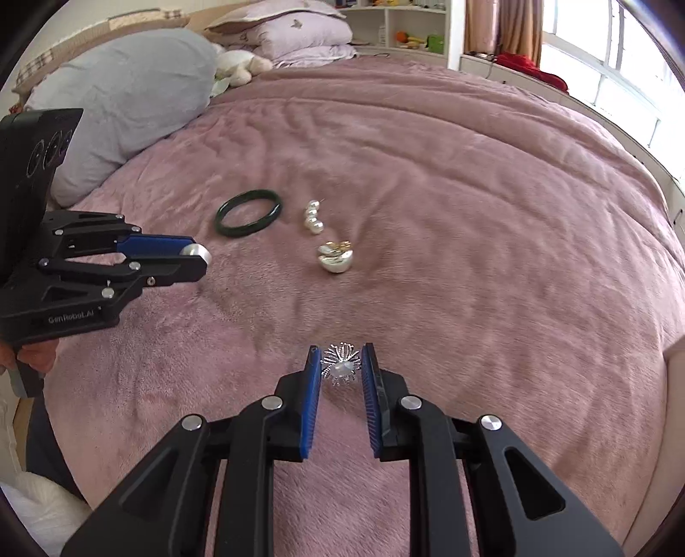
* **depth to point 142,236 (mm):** 138
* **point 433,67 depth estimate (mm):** 894
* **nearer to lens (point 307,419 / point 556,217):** point 307,419
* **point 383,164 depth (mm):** 293
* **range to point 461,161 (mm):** 296
